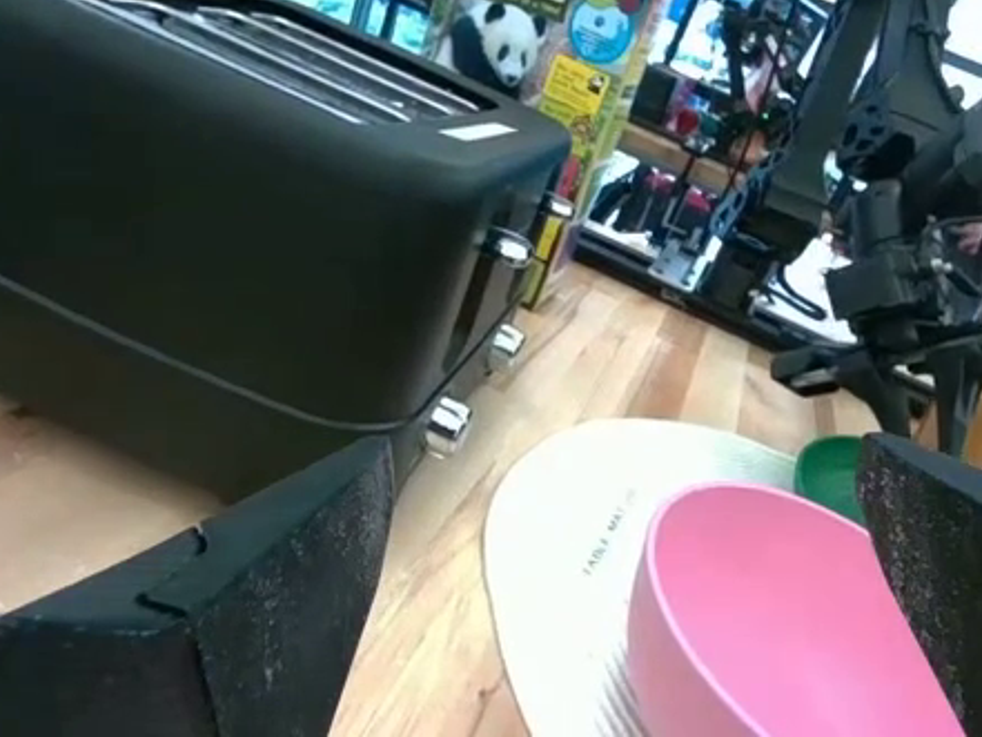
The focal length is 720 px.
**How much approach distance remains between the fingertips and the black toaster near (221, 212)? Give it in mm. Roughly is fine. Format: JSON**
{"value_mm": 144}

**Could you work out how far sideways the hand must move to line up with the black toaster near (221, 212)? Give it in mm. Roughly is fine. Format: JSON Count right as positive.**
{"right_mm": -124}

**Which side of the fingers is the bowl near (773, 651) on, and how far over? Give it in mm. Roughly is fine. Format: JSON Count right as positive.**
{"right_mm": 83}

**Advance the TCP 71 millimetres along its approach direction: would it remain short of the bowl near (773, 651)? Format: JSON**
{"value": true}

